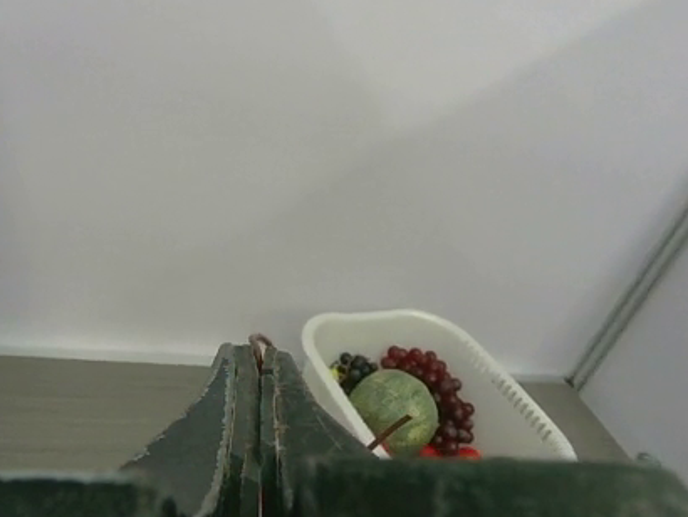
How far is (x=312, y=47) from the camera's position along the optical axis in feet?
2.582

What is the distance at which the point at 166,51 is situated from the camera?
0.733m

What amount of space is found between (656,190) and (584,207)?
12.6cm

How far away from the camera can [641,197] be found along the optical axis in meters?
1.097

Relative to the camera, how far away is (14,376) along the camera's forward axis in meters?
0.816

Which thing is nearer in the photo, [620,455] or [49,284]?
[49,284]

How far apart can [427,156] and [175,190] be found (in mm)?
346

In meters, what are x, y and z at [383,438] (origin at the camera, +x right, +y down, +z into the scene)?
(0.048, 0.228, 0.836)

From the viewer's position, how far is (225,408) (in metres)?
0.099

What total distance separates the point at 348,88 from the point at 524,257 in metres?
0.441

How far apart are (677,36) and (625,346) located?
21.27 inches

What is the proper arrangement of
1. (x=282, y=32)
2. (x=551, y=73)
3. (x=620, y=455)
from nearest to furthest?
(x=282, y=32) < (x=551, y=73) < (x=620, y=455)

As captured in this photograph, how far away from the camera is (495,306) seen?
1.139 meters

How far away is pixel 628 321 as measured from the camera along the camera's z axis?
122.4 cm

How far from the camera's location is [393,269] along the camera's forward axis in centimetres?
102.1

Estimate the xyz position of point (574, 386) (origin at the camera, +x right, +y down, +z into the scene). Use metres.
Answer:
(0.436, 0.246, 1.298)

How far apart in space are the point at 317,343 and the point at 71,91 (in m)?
0.446

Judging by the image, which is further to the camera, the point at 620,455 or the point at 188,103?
the point at 620,455

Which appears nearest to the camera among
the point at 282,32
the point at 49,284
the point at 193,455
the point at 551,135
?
the point at 193,455

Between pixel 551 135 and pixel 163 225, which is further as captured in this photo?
pixel 551 135

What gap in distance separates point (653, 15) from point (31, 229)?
854mm

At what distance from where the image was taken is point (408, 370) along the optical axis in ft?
3.181

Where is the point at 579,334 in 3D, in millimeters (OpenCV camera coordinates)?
(427, 140, 1249)
